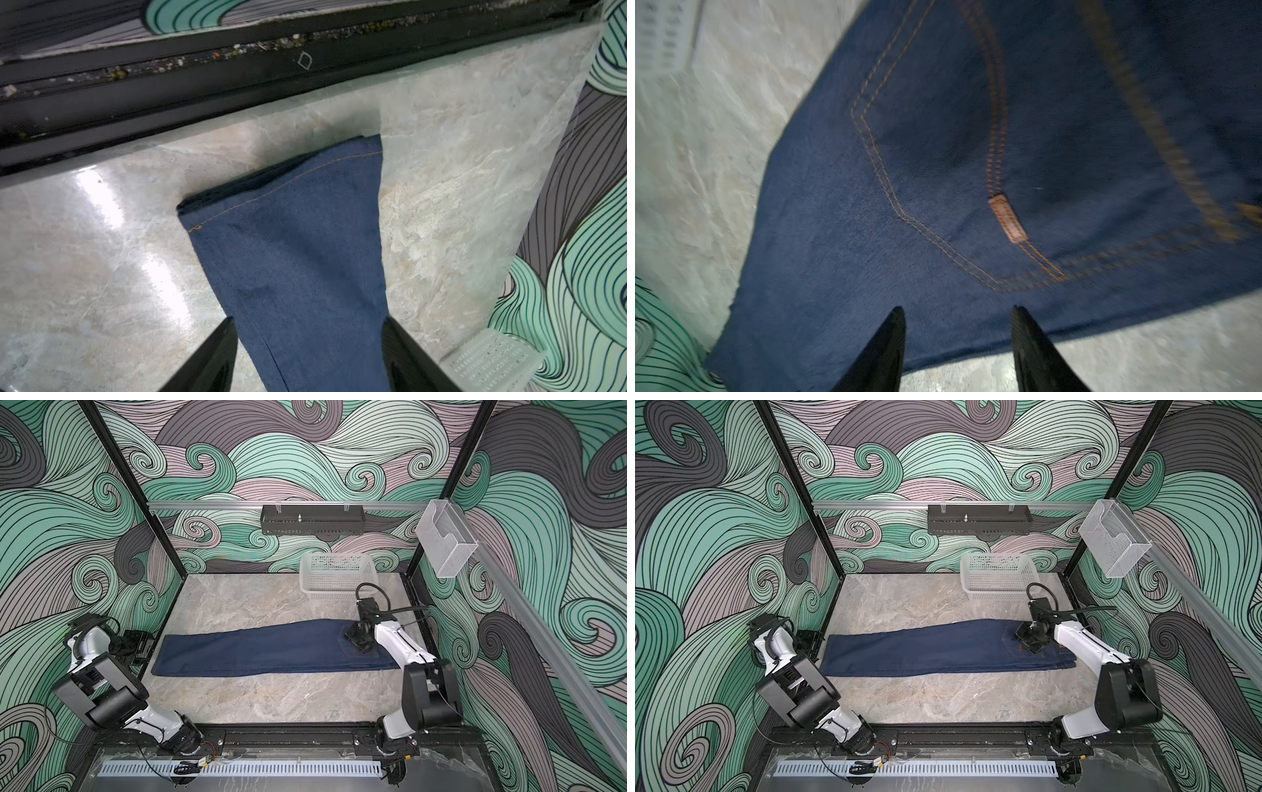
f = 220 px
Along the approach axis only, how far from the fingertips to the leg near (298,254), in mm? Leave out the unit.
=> 95
